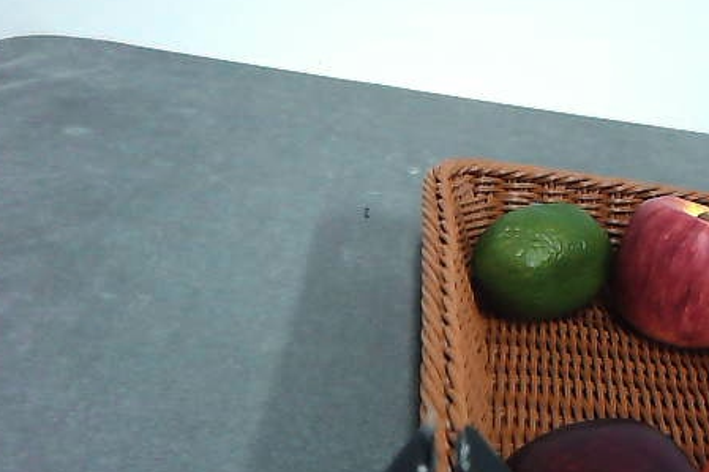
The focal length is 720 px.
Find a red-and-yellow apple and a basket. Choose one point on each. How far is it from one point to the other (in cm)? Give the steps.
Red-and-yellow apple: at (690, 259), depth ≈ 33.6 cm
Basket: at (518, 381), depth ≈ 32.9 cm
Difference in the image plane ≈ 9.9 cm
Depth difference = 33.6 - 32.9 = 0.7 cm
Straight-line distance = √(difference in the image plane² + depth difference²) = √(9.9² + 0.7²) = 9.9 cm
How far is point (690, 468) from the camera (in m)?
0.22
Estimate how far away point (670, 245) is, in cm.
34.1
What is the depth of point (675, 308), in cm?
34.4
